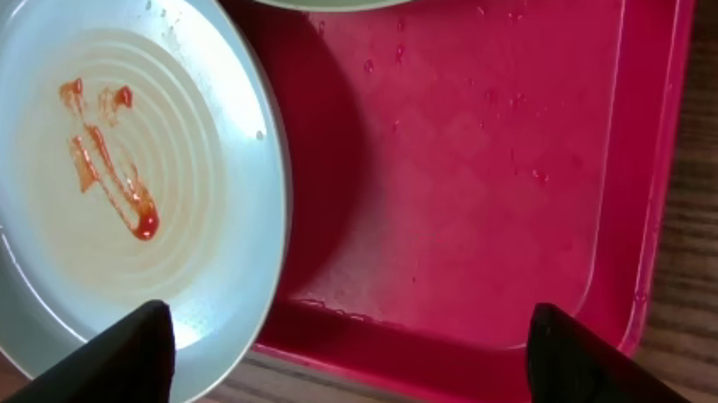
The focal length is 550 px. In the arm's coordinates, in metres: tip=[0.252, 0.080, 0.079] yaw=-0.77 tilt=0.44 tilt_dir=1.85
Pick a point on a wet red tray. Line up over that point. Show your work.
Wet red tray: at (481, 101)
Going straight down, the gripper lands at: (456, 181)
Error right in the image ≈ 0.006 m
Error up in the image ≈ 0.025 m
Image right, in the arm's axes = (cos(yaw), sin(yaw)) = (cos(-0.77), sin(-0.77)) = (0.718, -0.696)
Image up, in the arm's axes = (-sin(yaw), cos(yaw)) = (0.696, 0.718)
Move = error right × image right + error up × image up = 0.006 × (0.718, -0.696) + 0.025 × (0.696, 0.718) = (0.022, 0.014) m
Goal = tip + move = (0.252, 0.080) + (0.022, 0.014) = (0.274, 0.094) m
Length of the move = √(0.022² + 0.014²) = 0.026 m
Lined up already (within 0.02 m)? 0.026 ≥ 0.02, so no
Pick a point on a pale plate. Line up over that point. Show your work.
Pale plate: at (77, 7)
Going straight down, the gripper lands at: (456, 181)
Error right in the image ≈ -0.150 m
Error up in the image ≈ 0.053 m
Image right, in the arm's axes = (cos(yaw), sin(yaw)) = (cos(-0.77), sin(-0.77)) = (0.718, -0.696)
Image up, in the arm's axes = (-sin(yaw), cos(yaw)) = (0.696, 0.718)
Move = error right × image right + error up × image up = -0.150 × (0.718, -0.696) + 0.053 × (0.696, 0.718) = (-0.071, 0.142) m
Goal = tip + move = (0.252, 0.080) + (-0.071, 0.142) = (0.181, 0.222) m
Length of the move = √((-0.071)² + 0.142²) = 0.159 m
Lined up already (within 0.02 m)? 0.159 ≥ 0.02, so no
